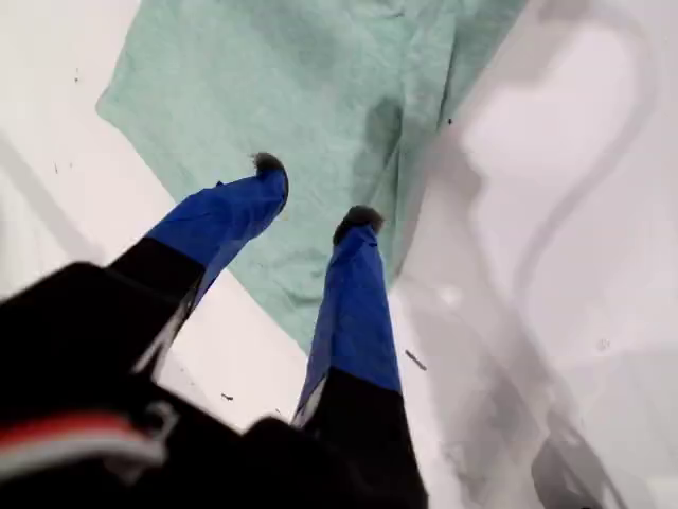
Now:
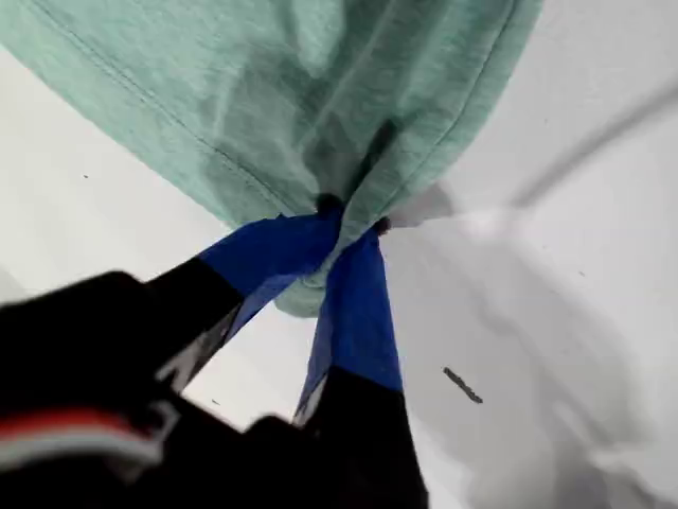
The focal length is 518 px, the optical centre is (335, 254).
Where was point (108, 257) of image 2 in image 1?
[234, 307]
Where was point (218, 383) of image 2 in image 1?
[287, 397]
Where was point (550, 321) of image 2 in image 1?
[479, 313]
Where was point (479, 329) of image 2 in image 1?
[446, 323]
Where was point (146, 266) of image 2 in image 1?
[257, 311]
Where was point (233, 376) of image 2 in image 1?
[299, 389]
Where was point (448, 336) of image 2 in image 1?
[431, 331]
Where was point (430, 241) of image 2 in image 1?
[420, 273]
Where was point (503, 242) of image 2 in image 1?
[453, 269]
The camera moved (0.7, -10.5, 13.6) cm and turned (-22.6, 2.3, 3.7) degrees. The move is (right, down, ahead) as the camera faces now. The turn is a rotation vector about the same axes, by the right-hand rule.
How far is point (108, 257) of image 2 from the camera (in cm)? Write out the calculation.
Match in image 1: (234, 307)
Lens distortion: small
With the camera's turn undone = (234, 307) rotated by (22.6, -2.3, -3.7) degrees = (205, 105)
Parallax in y = 105 − 257 = -152 px
Pixels from centre = 105 − 254 = -149 px
Depth = (focal length × move down − pixels from centre × move ahead) / parallax = (518 × (-10.5) − (-149) × 13.6) / (-152) = (-5439 − (-2026.4)) / (-152) = -3412.6 / (-152) = 22.5 cm
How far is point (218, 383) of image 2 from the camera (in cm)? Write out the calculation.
Match in image 1: (287, 397)
Lens distortion: small
With the camera's turn undone = (287, 397) rotated by (22.6, -2.3, -3.7) degrees = (270, 193)
Parallax in y = 193 − 383 = -190 px
Pixels from centre = 193 − 254 = -61 px
Depth = (focal length × move down − pixels from centre × move ahead) / parallax = (518 × (-10.5) − (-61) × 13.6) / (-190) = (-5439 − (-829.6)) / (-190) = -4609.4 / (-190) = 24.3 cm
